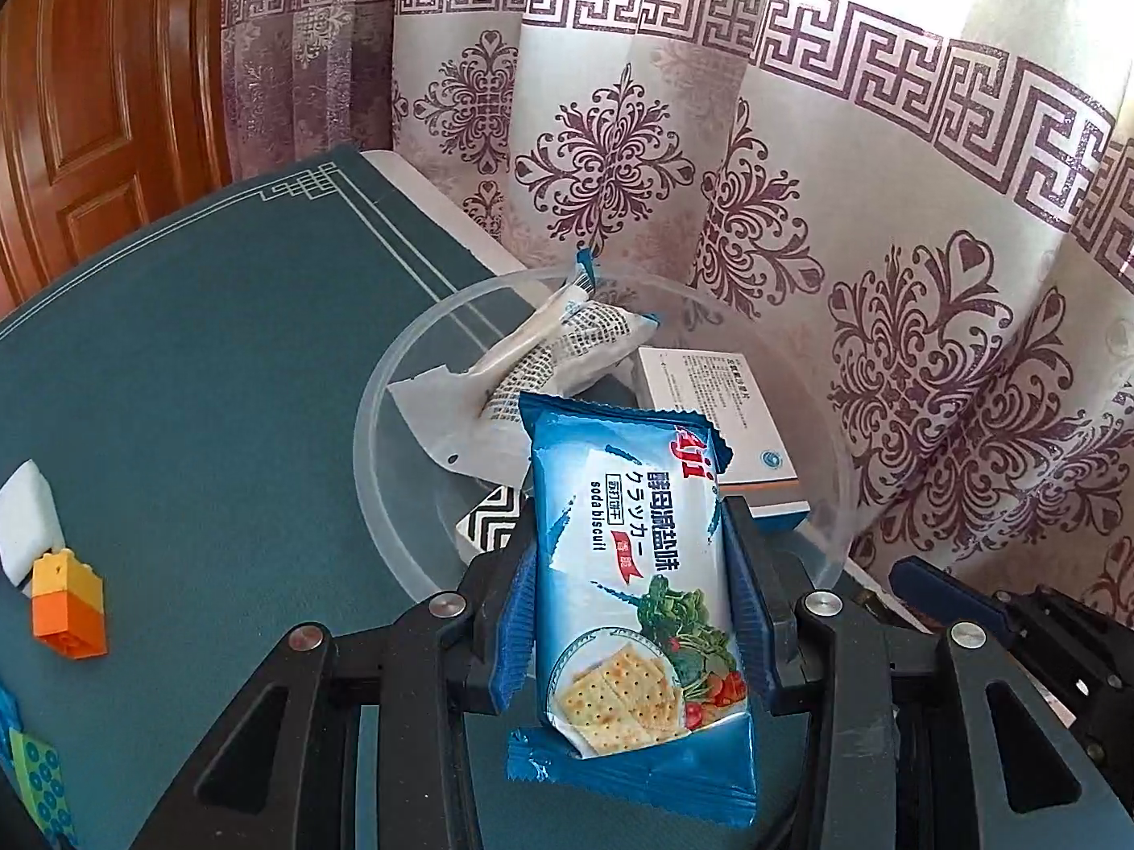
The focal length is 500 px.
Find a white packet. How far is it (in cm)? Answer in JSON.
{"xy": [464, 419], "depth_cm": 21.0}
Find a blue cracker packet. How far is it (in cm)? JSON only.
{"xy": [643, 692], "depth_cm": 8.5}
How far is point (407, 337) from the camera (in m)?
0.218
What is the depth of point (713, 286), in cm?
28.9
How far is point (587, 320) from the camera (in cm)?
23.7
